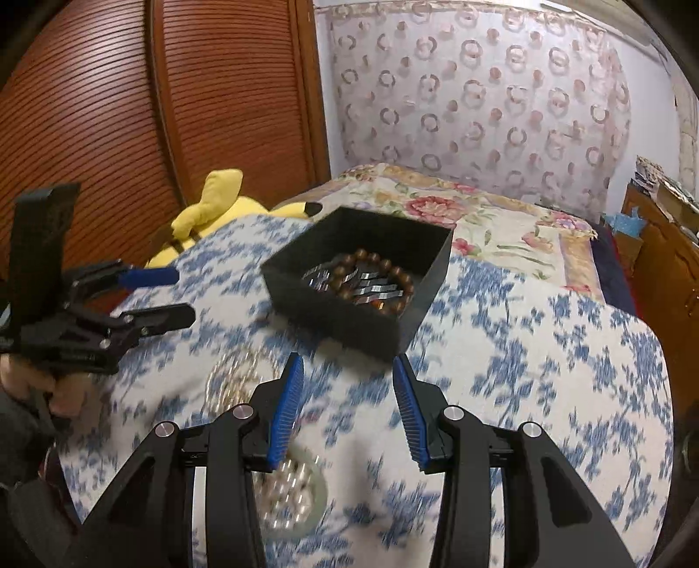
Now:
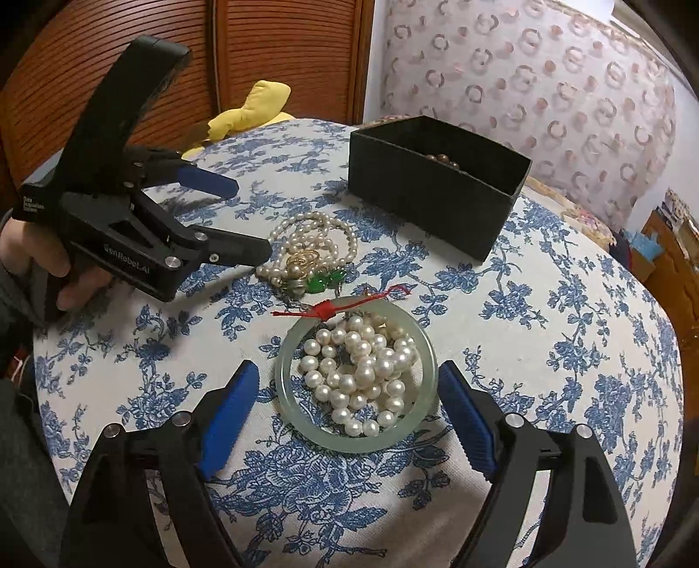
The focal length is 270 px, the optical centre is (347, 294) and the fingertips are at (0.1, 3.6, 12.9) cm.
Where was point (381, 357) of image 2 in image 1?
[287, 476]
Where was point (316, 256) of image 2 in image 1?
[246, 390]
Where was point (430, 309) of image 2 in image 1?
[338, 429]
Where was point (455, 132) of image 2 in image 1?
[377, 218]
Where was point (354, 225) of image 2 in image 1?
[279, 351]
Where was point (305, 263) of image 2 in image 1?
[236, 400]
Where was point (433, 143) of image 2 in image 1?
[358, 235]
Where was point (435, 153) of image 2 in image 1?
[353, 250]
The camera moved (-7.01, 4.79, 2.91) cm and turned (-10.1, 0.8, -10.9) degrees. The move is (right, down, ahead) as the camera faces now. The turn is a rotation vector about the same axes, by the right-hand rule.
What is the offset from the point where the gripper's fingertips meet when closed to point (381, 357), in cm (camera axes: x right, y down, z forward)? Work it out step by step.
Same point in image 1: (287, 476)
Lens distortion: too large to triangulate
Estimated depth ≈ 10.5 cm
Right of the camera = (x − centre x) × depth / focal length = (381 − 347) × 10.5 / 270 = 1.3 cm
Down from the camera = (y − centre y) × depth / focal length = (357 − 294) × 10.5 / 270 = 2.5 cm
From the fingertips = (right, down, depth) − fingertips = (1.3, 2.5, 10.5) − (0.1, 3.6, 12.9) = (1.2, -1.1, -2.4) cm
Between the fingers? maybe
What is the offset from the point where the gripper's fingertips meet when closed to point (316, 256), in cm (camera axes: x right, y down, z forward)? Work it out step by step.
Same point in image 1: (246, 390)
Lens distortion: too large to triangulate
Estimated depth ≈ 16.0 cm
Right of the camera = (x − centre x) × depth / focal length = (316 − 347) × 16.0 / 270 = -1.8 cm
Down from the camera = (y − centre y) × depth / focal length = (256 − 294) × 16.0 / 270 = -2.3 cm
From the fingertips = (right, down, depth) − fingertips = (-1.8, -2.3, 16.0) − (0.1, 3.6, 12.9) = (-1.9, -5.9, 3.1) cm
Between the fingers? no
